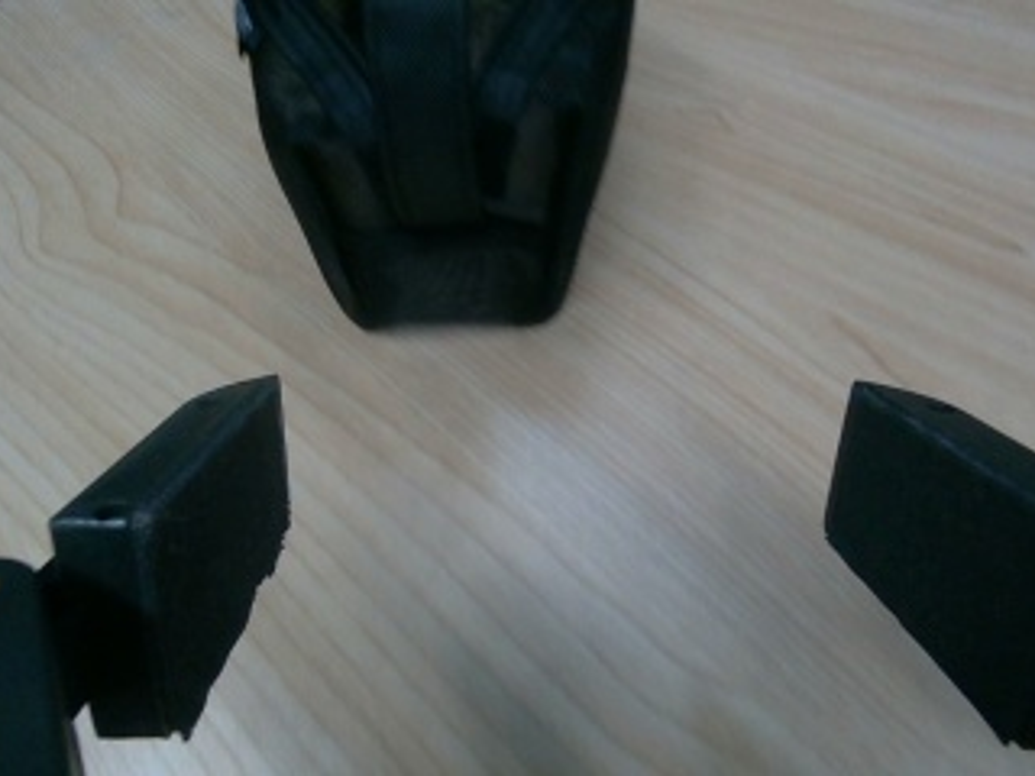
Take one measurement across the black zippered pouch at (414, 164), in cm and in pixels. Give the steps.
Real span ≈ 7.2 cm
Edge pixels: (273, 164), (603, 164)
Span in the image = 603 − 273 = 330 px
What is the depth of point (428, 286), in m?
0.175
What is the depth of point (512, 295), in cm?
17.7
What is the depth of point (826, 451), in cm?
15.8
